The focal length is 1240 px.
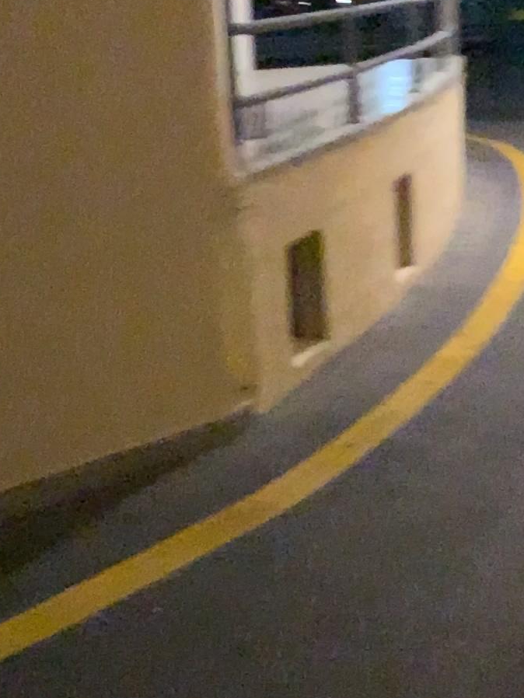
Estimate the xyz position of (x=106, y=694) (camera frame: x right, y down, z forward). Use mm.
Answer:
(-339, 757, 2690)

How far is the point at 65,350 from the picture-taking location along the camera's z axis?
152 inches

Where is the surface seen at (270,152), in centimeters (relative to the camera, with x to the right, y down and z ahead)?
(3, -78, 497)

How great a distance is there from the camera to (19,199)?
365cm

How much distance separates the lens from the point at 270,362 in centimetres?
477

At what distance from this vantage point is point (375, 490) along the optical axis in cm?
368

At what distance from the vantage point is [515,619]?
2896 millimetres

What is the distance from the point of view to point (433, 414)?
14.0ft

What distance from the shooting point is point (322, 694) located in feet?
8.70

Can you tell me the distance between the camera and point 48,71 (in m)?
3.66

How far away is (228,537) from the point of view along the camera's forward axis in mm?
3429

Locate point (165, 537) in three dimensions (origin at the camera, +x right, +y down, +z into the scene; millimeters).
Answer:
(-271, 527, 3447)
